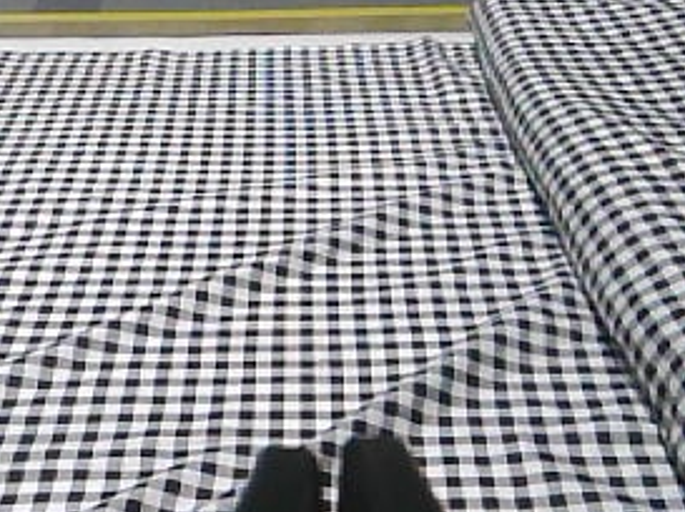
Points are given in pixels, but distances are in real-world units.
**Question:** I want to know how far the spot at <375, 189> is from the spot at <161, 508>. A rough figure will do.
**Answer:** 457 millimetres

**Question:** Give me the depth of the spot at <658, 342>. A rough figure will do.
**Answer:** 832 millimetres

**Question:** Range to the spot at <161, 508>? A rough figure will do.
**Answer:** 773 millimetres

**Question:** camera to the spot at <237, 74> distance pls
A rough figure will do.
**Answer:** 1420 millimetres

